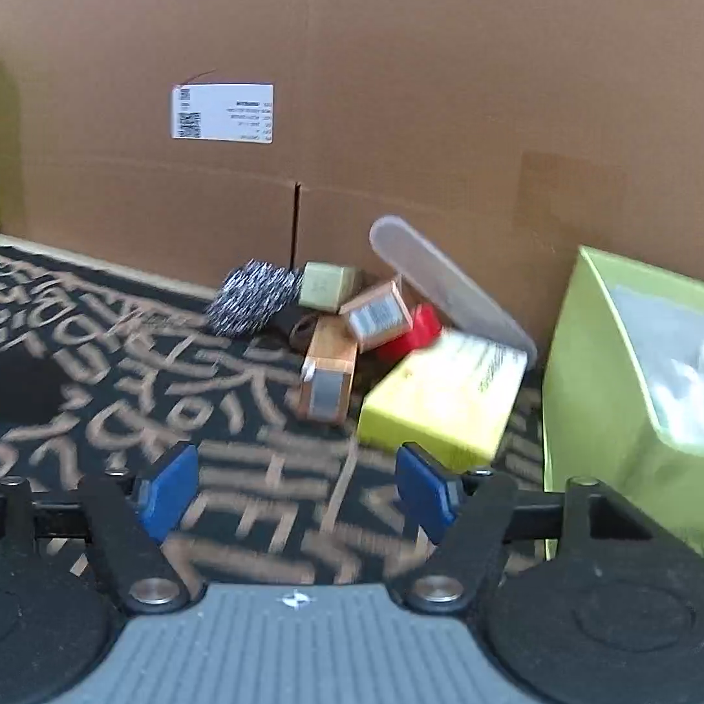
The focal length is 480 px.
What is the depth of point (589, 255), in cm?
23.5
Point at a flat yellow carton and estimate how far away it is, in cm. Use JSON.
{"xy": [437, 407], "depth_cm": 22.4}
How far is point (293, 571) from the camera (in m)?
0.162
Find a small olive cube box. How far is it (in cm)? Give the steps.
Location: (328, 286)
Opposite edges: (327, 312), (335, 264)
Apparent size = sqrt((335 - 327)^2 + (312 - 264)^2) = 49 px
Real size ≈ 2.8 cm
Depth = focal length * real size / apparent size = 480 * 2.8 / 49 = 27.4 cm
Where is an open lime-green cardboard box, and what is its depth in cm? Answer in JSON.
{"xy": [593, 388], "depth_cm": 17.7}
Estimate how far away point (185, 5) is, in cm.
27.1
